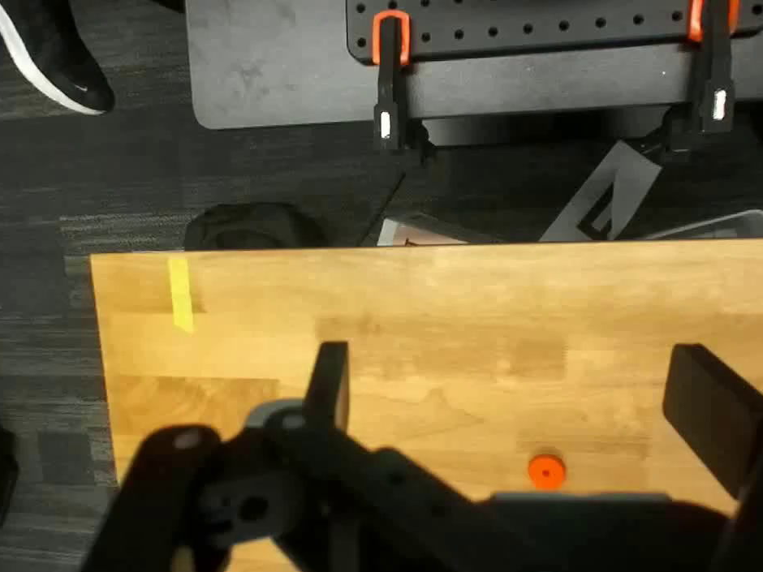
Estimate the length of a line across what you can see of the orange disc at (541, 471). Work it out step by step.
Physical size ≈ 4.0 cm
Edges: (527, 471), (566, 471)
Size in the image = 566 - 527 = 39 px
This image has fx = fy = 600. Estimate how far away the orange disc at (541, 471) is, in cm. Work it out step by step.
Distance from the camera = focal length × physical size / size in the image = 600 × 4.0 / 39 = 61.5 cm
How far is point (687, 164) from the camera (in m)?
1.256
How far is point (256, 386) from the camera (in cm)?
69.4
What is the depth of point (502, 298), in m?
0.614
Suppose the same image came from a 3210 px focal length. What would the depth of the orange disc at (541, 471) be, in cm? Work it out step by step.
Distance from the camera = focal length × physical size / size in the image = 3210 × 4.0 / 39 = 329.2 cm
